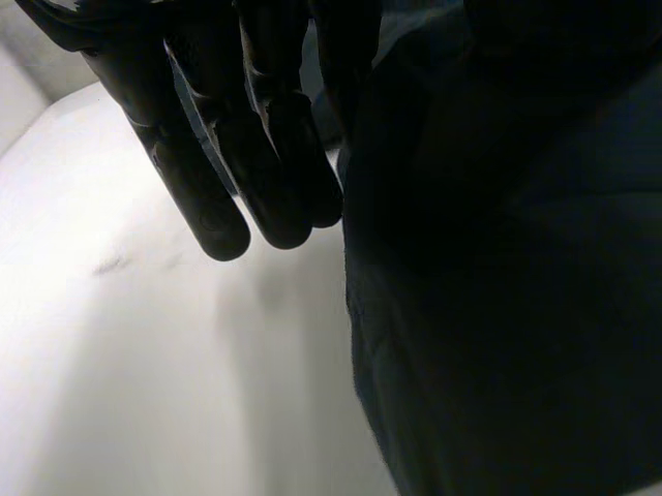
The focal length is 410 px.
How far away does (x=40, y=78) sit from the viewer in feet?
2.213

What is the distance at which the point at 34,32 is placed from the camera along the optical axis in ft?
2.092

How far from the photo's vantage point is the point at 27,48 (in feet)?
2.125

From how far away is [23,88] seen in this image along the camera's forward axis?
2.132 feet
